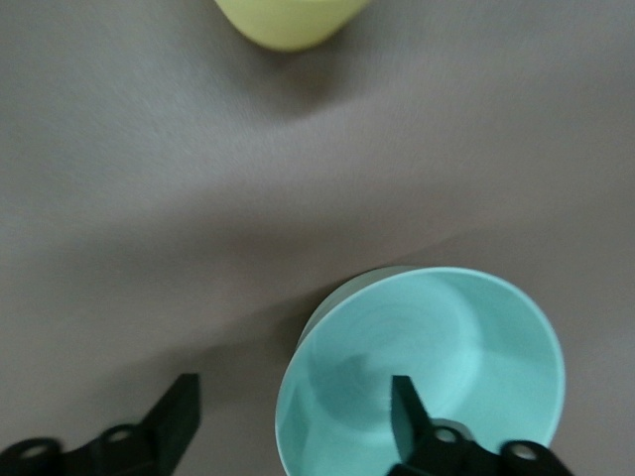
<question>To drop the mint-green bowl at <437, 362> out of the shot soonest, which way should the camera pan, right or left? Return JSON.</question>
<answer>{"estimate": "left"}</answer>
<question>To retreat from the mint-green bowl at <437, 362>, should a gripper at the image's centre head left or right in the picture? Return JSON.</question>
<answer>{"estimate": "left"}</answer>
